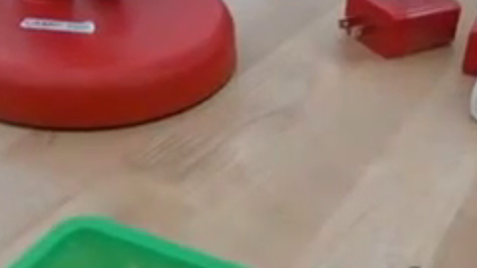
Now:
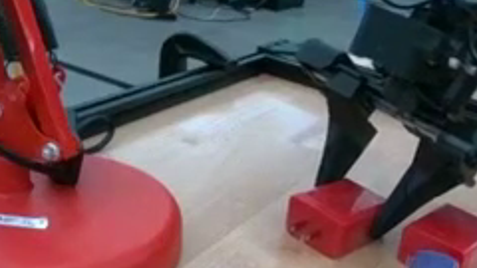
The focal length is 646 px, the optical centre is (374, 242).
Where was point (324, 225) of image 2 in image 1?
[383, 20]
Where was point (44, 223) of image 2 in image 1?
[90, 27]
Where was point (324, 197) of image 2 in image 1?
out of view
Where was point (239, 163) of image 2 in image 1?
out of view
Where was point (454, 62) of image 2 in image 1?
moved
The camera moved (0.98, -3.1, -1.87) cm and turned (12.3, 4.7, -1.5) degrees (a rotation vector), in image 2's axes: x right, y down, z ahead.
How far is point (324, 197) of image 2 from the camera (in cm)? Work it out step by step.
In image 1: out of view, so can't triangulate
Estimated depth ≈ 41.7 cm
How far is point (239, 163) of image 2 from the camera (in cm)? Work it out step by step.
In image 1: out of view, so can't triangulate
Estimated depth ≈ 49.9 cm
